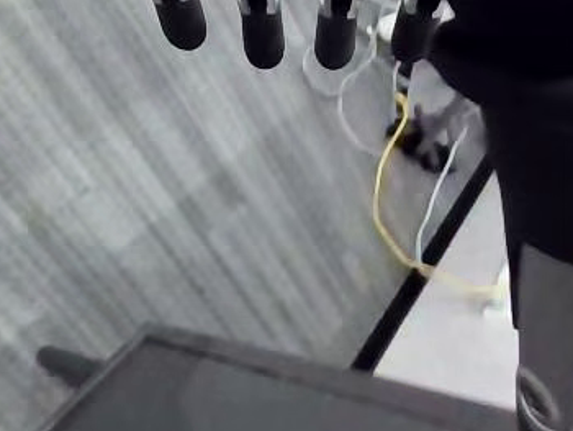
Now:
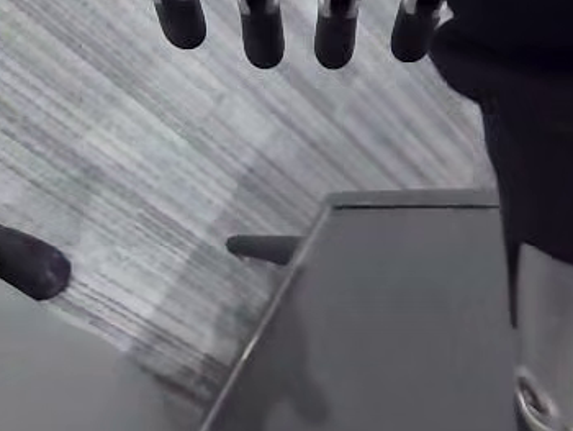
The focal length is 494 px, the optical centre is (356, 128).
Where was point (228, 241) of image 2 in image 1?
[39, 351]
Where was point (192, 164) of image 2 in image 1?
[24, 253]
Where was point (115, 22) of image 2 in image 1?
out of view
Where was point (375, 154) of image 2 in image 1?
[244, 279]
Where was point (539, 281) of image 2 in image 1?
on the gripper
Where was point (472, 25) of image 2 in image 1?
on the gripper
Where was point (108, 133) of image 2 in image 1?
out of view
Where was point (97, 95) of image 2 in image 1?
out of view
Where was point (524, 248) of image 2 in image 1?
on the gripper
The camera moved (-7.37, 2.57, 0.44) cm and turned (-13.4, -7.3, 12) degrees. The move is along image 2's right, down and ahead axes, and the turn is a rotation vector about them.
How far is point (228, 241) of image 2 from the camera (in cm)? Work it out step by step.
In image 1: (39, 351)
Lens distortion: small
With the camera's turn undone = (39, 351) rotated by (13.4, 7.3, -12) degrees = (176, 260)
Disparity in x = 176 − 228 = -52 px
Pixels from centre = 176 − 356 = -180 px
Depth = (focal length × move right − pixels from centre × move ahead) / disparity = (494 × (-7.37) − (-180) × 0.44) / (-52) = (-3640.78 − (-79.2)) / (-52) = -3561.58 / (-52) = 68.5 cm
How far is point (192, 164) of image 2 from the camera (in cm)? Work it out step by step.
In image 1: (24, 253)
Lens distortion: small
With the camera's turn undone = (24, 253) rotated by (13.4, 7.3, -12) degrees = (137, 184)
Disparity in x = 137 − 192 = -55 px
Pixels from centre = 137 − 356 = -219 px
Depth = (focal length × move right − pixels from centre × move ahead) / disparity = (494 × (-7.37) − (-219) × 0.44) / (-55) = (-3640.78 − (-96.36)) / (-55) = -3544.42 / (-55) = 64.4 cm
